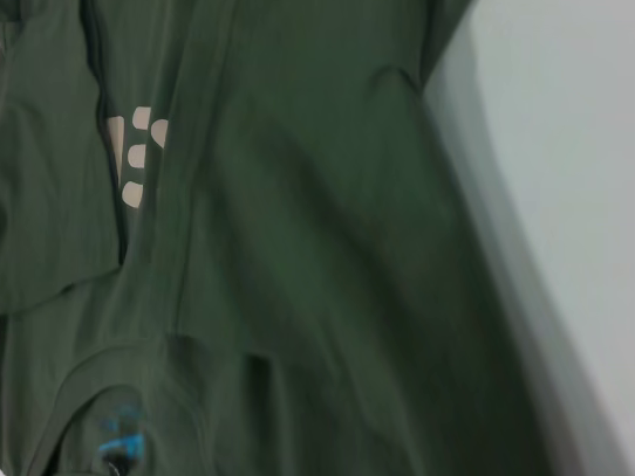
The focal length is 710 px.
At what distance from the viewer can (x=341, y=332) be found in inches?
9.75

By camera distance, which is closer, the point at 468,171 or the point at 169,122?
the point at 468,171

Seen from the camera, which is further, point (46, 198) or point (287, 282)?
point (46, 198)

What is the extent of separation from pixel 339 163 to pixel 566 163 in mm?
84

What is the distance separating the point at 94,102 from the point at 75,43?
0.161 feet

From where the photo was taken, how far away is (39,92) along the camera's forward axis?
17.85 inches

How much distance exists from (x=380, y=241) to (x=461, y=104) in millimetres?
53

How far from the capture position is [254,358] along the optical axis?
286 millimetres

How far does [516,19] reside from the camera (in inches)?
8.98

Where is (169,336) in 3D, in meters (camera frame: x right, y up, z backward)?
(-0.069, -0.046, -0.327)

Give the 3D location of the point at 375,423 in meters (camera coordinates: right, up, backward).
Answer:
(0.019, -0.063, -0.239)

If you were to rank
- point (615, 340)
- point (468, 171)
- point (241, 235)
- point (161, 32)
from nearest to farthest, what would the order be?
point (615, 340)
point (468, 171)
point (241, 235)
point (161, 32)

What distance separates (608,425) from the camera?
0.644 feet

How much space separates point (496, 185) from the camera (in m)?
0.226

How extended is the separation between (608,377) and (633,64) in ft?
0.284

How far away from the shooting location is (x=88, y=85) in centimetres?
41.6

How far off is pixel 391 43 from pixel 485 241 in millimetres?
78

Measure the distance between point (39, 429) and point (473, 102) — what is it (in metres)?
0.322

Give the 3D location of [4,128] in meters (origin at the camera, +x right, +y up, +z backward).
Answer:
(-0.208, 0.073, -0.472)

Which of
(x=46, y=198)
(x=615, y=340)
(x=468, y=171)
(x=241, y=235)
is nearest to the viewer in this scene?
(x=615, y=340)

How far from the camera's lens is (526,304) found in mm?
216

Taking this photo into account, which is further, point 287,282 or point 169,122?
point 169,122

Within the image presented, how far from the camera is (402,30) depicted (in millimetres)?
247
